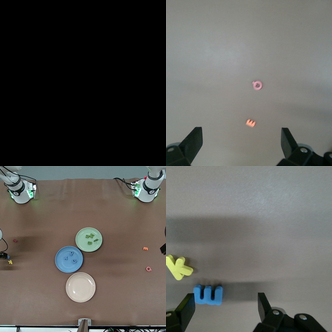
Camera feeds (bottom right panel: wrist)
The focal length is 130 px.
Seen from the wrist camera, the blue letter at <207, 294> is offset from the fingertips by 0.02 metres left.
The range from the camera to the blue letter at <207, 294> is 0.17 metres.
